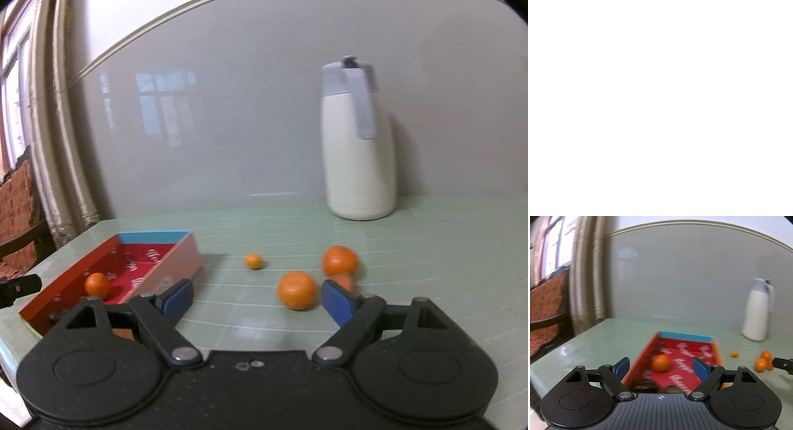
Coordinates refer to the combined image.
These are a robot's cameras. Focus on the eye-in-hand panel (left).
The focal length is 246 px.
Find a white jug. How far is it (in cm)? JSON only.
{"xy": [360, 148], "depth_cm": 34.3}
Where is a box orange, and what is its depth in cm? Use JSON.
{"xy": [97, 285], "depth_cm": 28.2}
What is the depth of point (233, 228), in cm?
46.6
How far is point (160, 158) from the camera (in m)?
0.611
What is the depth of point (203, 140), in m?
0.556
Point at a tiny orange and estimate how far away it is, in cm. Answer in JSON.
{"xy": [253, 260], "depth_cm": 32.0}
